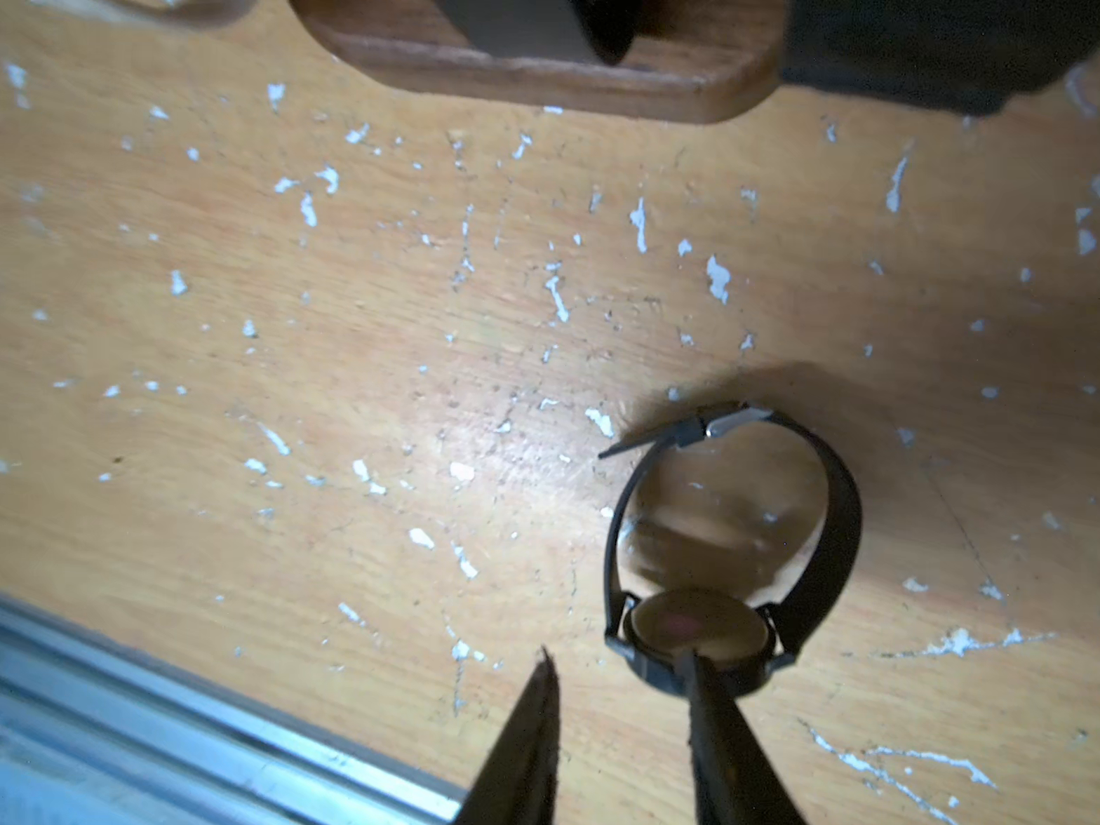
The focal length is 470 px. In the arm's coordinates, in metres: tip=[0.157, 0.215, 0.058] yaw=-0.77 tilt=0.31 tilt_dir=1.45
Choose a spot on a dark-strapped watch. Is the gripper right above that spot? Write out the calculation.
Dark-strapped watch: at (750, 641)
Where the gripper would land: (646, 556)
Gap right in the picture: about 0.029 m
Gap up in the picture: about -0.008 m
Picture right, in the arm's axes = (cos(yaw), sin(yaw)) = (cos(-0.77), sin(-0.77)) = (0.718, -0.696)
Picture up, in the arm's axes = (-sin(yaw), cos(yaw)) = (0.696, 0.718)
Move = gap right * picture right + gap up * picture up = 0.029 * (0.718, -0.696) + (-0.008) * (0.696, 0.718) = (0.015, -0.026) m
Goal = tip + move = (0.157, 0.215) + (0.015, -0.026) = (0.172, 0.189) m
Length of the move = sqrt(0.015^2 + (-0.026)^2) = 0.030 m
Lined up (within 0.02 m)? 0.030 >= 0.02, so no
